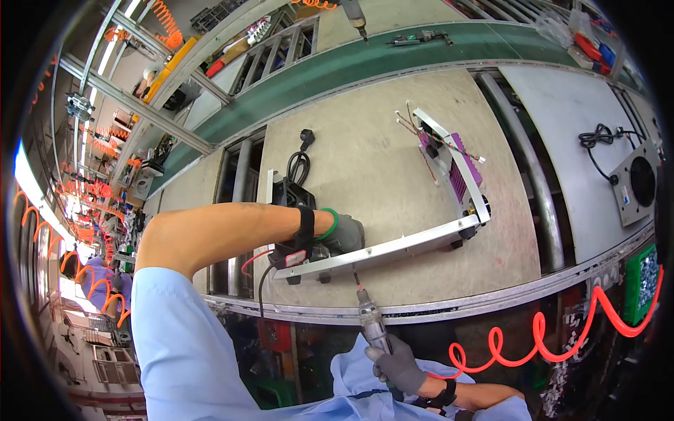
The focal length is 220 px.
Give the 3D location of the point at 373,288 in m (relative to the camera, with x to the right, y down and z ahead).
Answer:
(0.063, 0.149, 0.417)

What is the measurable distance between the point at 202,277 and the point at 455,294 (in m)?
0.765

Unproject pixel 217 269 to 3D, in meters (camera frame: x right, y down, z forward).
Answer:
(-0.515, 0.223, 0.761)

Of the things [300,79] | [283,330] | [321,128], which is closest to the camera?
[321,128]

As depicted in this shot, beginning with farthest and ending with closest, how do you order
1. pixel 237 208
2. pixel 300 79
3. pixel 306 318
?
1. pixel 300 79
2. pixel 306 318
3. pixel 237 208

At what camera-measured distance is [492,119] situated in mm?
395

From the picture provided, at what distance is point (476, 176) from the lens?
10.14 inches

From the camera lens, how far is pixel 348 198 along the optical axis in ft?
1.630

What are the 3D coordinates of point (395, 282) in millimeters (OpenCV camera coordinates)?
(105, 134, 406)

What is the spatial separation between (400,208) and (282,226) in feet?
0.863

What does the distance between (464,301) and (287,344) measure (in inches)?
32.32

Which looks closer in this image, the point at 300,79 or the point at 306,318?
the point at 306,318

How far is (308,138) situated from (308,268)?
1.234 feet

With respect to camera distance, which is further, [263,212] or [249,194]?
[249,194]

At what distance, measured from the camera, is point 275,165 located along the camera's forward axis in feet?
2.012

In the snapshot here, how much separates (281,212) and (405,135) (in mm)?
358

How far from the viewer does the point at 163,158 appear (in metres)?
1.147

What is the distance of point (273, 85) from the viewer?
2.632ft

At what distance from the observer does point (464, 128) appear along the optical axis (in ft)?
1.399

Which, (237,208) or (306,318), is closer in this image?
(237,208)

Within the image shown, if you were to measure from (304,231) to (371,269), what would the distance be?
0.623 feet

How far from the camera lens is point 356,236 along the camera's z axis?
1.204 ft

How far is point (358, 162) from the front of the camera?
1.683ft
